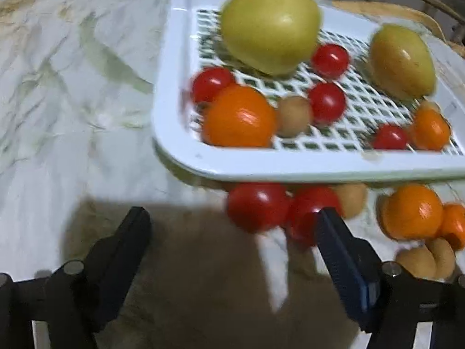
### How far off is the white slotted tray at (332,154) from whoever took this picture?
0.138 m.

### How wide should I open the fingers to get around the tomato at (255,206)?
0.030 m.

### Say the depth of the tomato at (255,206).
0.127 m.

